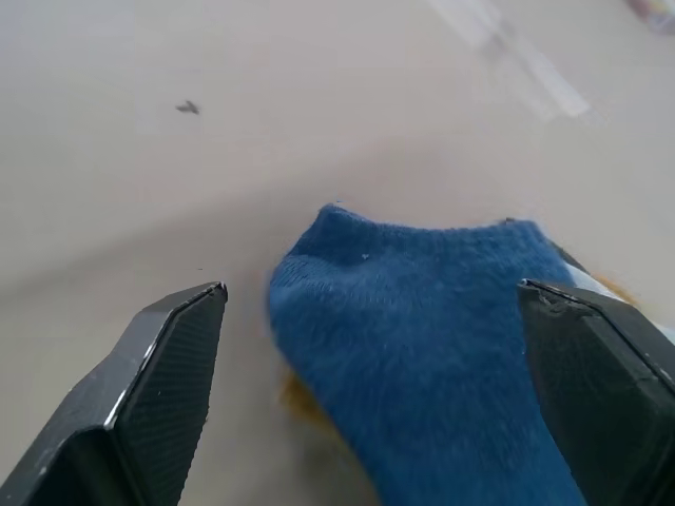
Compute the depth of the royal blue sock at 422,337 in camera coordinates. A rough figure will do. Write numbers in words.
Five inches.
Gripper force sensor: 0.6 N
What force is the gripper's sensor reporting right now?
The gripper's force sensor is reporting 0.6 N.
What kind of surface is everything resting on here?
Everything is resting on a smooth, pale, off-white surface.
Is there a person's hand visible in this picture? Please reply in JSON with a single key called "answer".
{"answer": "no"}
I'd like the distance from the camera to the spot at 407,233. A rough figure will do. Write numbers in words.
Five inches.
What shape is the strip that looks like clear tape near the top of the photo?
It is a long, narrow, straight strip.
Let me check the distance from the royal blue sock at 422,337 to the spot at 359,284. A rough figure will do. Write numbers in words.
One inch.
